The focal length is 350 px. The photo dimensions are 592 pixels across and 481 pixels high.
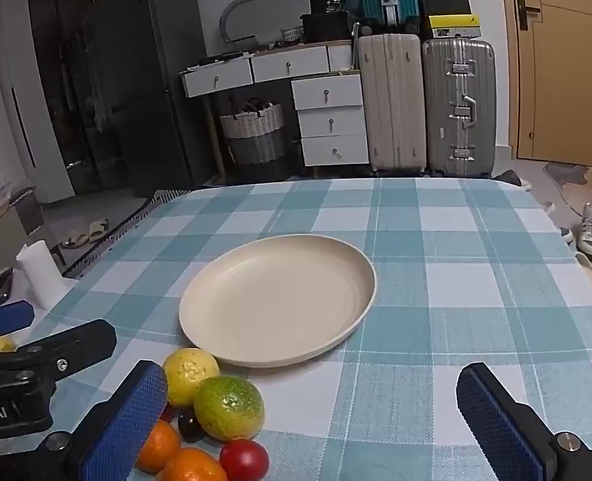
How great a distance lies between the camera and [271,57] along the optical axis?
1.808 m

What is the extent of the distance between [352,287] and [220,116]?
6.365 feet

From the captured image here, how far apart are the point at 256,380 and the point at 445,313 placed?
189 mm

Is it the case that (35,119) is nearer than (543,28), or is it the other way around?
(543,28)

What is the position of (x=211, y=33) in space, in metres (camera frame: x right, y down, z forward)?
(-0.633, -1.541, 2.235)

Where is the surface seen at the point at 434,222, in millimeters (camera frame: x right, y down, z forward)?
(196, -28, 472)

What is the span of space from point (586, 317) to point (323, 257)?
30.9 cm

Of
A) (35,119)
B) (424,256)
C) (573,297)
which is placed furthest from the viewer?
(35,119)

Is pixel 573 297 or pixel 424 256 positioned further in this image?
pixel 424 256

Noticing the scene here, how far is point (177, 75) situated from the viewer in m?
2.061

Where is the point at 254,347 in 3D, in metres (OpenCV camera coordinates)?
(-0.039, 0.099, 0.316)

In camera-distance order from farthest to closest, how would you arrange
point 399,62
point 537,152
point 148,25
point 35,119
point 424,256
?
point 35,119
point 537,152
point 148,25
point 399,62
point 424,256

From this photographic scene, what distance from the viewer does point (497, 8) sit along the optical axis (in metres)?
1.655

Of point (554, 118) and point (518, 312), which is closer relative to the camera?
point (518, 312)

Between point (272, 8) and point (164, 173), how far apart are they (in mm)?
1362

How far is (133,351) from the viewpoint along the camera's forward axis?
339mm

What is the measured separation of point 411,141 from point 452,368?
5.364ft

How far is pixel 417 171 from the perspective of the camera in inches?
69.57

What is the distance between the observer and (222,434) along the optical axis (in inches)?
8.43

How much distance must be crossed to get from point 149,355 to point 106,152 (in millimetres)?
2851

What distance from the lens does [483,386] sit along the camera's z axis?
0.279 feet

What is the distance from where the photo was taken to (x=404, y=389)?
0.252m

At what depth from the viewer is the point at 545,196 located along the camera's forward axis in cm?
156.2
